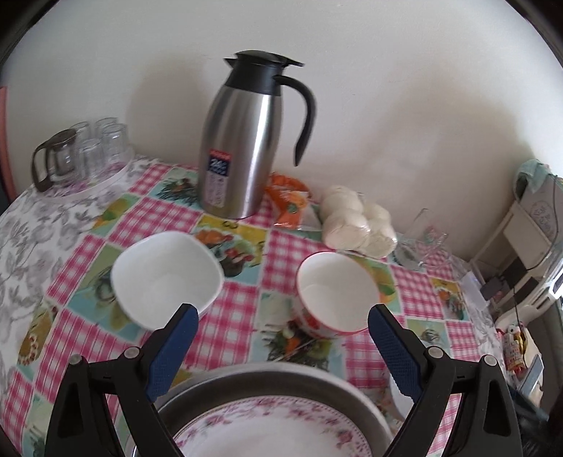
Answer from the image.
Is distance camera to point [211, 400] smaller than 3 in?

no

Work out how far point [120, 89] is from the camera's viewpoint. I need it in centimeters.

around 36.5 cm

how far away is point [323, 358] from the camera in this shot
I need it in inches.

around 9.1 in

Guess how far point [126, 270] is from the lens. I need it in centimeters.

around 19.1 cm

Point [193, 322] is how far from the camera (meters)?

around 0.099 m

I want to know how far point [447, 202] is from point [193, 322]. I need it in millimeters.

around 648 mm

